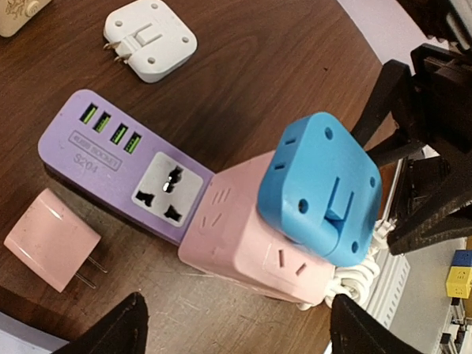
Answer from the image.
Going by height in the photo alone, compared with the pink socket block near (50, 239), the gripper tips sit lower.
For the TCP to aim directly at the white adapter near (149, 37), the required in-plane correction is 2.6 inches left and 4.2 inches up.
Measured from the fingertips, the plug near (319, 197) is 2.1 inches away.
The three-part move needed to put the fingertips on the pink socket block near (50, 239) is 3.9 inches left, 0.3 inches up and 1.0 inches forward.
